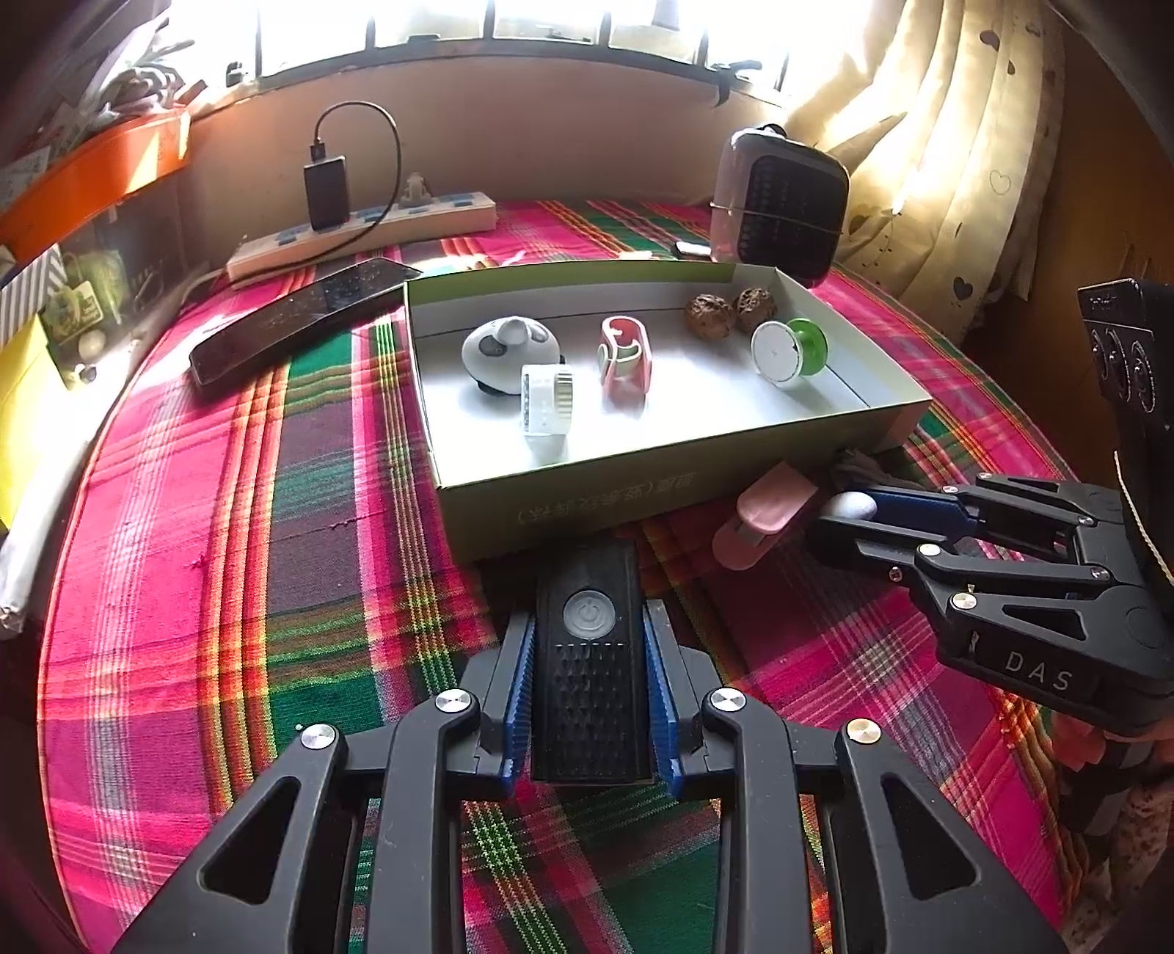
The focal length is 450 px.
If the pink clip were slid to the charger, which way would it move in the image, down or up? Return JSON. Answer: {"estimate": "up"}
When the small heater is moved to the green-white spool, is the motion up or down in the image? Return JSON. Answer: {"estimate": "down"}
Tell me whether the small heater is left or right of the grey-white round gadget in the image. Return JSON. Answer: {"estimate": "right"}
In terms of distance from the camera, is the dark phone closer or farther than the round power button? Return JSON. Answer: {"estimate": "farther"}
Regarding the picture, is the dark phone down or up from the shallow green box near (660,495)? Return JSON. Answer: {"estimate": "up"}
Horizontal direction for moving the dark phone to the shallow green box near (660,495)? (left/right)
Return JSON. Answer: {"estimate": "right"}
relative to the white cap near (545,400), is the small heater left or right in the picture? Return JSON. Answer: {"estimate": "right"}
